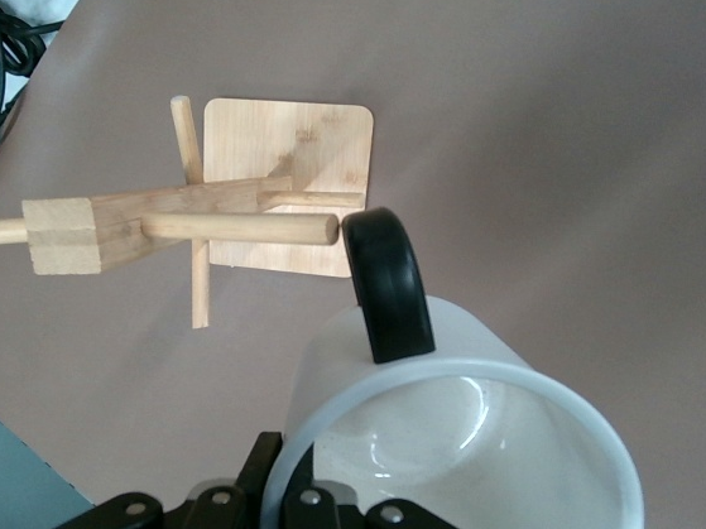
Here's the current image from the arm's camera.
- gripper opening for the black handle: 16 millimeters.
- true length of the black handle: 38 millimeters.
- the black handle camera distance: 117 millimeters.
